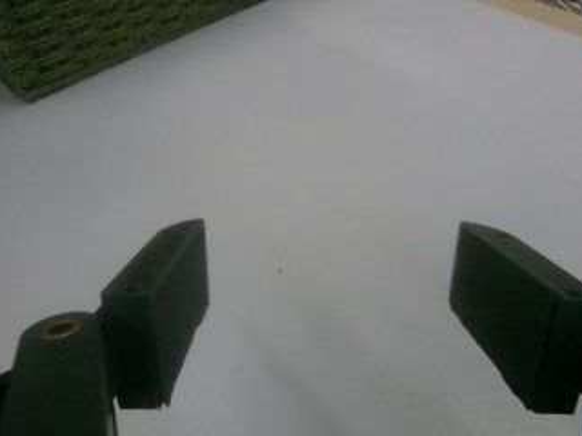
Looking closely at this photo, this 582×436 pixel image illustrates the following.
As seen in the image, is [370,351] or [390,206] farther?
[390,206]

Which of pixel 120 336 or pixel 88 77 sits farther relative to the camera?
pixel 88 77

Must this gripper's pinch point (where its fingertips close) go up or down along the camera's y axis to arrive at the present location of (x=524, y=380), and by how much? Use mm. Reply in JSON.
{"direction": "down", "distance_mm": 25}

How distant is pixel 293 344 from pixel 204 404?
4.7 cm

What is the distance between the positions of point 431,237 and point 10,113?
1.053 feet

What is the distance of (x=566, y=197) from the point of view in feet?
0.784

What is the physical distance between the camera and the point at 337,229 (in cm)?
22.8

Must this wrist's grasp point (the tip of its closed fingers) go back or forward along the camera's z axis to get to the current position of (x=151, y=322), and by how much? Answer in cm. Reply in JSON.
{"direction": "back", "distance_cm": 4.4}

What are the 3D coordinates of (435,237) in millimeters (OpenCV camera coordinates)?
(82, 11, 223)

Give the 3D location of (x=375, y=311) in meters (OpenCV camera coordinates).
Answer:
(0.042, 0.047, 0.196)

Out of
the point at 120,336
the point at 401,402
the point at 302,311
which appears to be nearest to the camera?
the point at 120,336

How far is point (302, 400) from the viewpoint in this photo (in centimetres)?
17.2

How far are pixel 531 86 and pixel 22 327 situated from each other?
37.9cm

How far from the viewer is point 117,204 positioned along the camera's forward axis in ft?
0.801

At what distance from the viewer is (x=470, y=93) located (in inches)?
12.06

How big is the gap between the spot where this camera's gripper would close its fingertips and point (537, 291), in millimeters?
54

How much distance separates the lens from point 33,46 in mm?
293

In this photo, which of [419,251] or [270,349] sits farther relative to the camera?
[419,251]

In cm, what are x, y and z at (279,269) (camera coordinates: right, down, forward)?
(-0.6, 2.8, 21.3)

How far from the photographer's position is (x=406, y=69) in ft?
1.078

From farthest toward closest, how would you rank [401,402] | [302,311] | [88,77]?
[88,77]
[302,311]
[401,402]

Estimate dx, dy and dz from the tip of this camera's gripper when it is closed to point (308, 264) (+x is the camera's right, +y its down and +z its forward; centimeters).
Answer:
(0.0, 1.9, 10.2)

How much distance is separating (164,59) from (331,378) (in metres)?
0.303

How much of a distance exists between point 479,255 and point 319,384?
11.2cm

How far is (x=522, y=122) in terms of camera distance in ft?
0.929

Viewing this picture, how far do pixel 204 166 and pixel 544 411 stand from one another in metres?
0.228

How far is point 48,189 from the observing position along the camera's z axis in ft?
0.832
